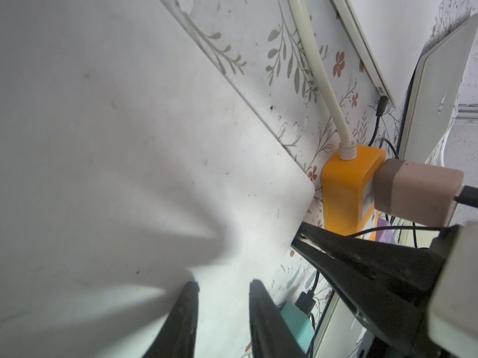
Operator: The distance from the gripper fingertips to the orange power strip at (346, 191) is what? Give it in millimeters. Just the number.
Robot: 118
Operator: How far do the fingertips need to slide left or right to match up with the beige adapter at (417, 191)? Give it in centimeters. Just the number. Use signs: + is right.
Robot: +13.6
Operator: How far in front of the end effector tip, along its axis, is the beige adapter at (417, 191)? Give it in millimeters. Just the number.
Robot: 62
